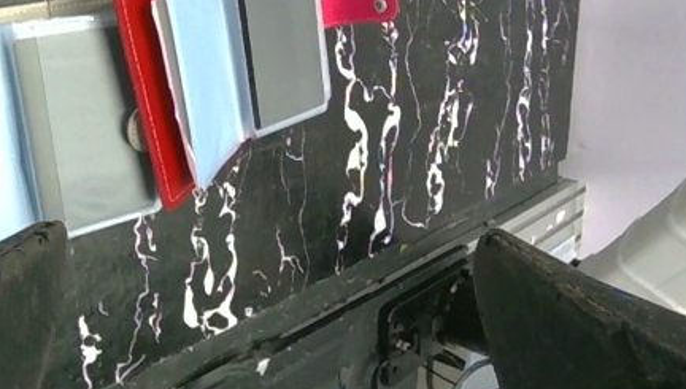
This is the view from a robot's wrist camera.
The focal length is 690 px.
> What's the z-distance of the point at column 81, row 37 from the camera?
about 27.5 cm
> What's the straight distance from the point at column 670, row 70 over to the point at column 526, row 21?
about 18.0 cm
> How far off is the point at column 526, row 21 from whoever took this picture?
about 64.0 cm
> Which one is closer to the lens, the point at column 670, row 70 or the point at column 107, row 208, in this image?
the point at column 107, row 208
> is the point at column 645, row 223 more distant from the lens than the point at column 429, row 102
nope
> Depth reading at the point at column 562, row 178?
about 80.9 cm
